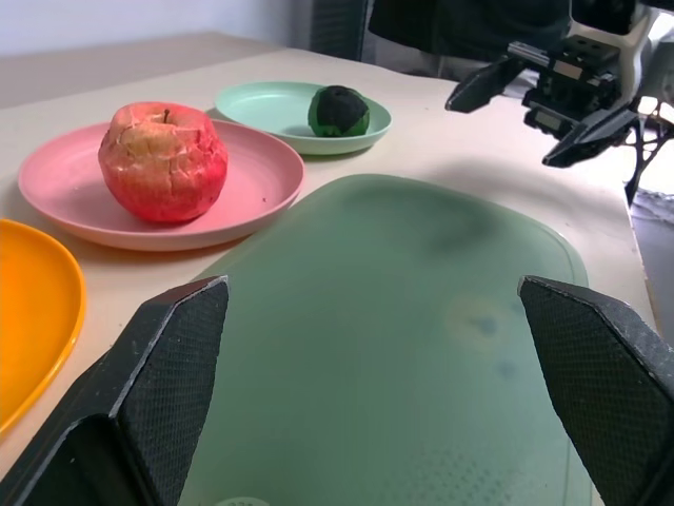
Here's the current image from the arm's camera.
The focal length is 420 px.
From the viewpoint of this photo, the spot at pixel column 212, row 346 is 87 mm away.
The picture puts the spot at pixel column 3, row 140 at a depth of 351 mm.
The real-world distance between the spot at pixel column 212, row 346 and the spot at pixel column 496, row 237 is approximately 268 mm.
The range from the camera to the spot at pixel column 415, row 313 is 234 mm.
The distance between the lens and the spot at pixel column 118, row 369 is 61 mm.
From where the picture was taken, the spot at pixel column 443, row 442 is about 173 mm away.
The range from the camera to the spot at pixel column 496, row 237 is 310 mm.
